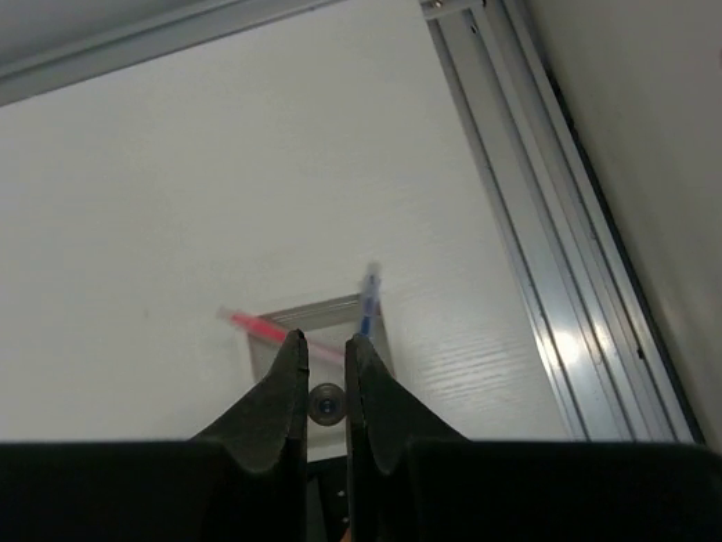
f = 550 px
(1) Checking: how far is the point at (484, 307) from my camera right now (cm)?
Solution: 39.0
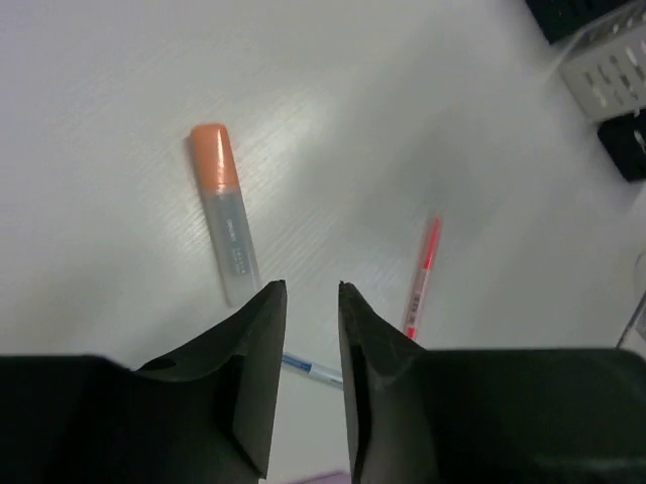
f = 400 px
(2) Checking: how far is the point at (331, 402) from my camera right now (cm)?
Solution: 29.2
